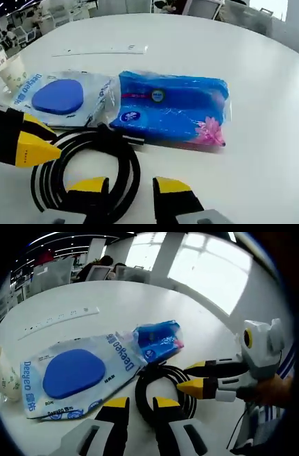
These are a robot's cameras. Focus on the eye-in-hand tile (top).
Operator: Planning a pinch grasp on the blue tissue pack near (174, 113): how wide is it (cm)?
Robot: approximately 7.9 cm
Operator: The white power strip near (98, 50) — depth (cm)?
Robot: approximately 37.8 cm
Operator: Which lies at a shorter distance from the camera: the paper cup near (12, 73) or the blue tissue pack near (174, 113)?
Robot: the blue tissue pack
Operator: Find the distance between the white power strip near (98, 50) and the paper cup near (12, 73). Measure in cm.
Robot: approximately 23.6 cm
